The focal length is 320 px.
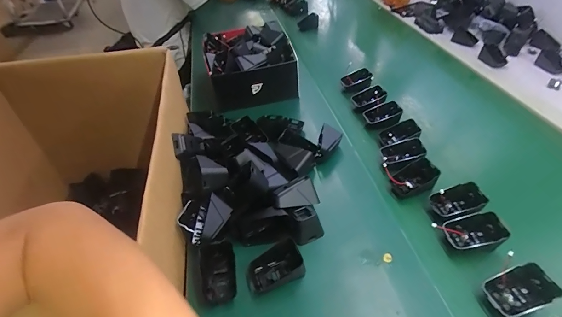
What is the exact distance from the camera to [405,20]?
1125 millimetres

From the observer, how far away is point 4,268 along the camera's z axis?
8.89 inches

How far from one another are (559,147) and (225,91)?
0.720 m

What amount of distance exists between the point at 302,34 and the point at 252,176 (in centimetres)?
82.7

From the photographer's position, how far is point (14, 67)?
61.0 centimetres

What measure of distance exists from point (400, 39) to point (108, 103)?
0.974 metres

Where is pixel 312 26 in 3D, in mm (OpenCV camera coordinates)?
(107, -445, 1085)

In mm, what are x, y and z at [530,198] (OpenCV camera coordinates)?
(554, 89, 710)

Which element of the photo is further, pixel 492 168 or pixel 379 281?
pixel 492 168

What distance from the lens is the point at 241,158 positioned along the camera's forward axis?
0.482 m

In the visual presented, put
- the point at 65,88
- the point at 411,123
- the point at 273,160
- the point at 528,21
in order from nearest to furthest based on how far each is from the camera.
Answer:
the point at 273,160 → the point at 411,123 → the point at 65,88 → the point at 528,21

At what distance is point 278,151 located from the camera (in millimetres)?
533

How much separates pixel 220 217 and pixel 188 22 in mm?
1020

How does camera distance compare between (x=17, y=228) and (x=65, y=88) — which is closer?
(x=17, y=228)

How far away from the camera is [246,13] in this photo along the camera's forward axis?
1.274m

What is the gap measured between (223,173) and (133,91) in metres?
0.417

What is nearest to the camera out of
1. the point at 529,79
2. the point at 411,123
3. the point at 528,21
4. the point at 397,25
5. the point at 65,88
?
the point at 411,123

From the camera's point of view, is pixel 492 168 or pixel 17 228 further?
pixel 492 168

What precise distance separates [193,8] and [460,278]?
1.120m

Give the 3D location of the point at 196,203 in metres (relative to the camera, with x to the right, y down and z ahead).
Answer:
(-0.120, 0.064, 0.454)

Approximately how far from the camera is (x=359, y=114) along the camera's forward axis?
0.686m

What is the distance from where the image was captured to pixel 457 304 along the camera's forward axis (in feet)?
1.216

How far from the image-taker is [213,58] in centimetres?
68.7
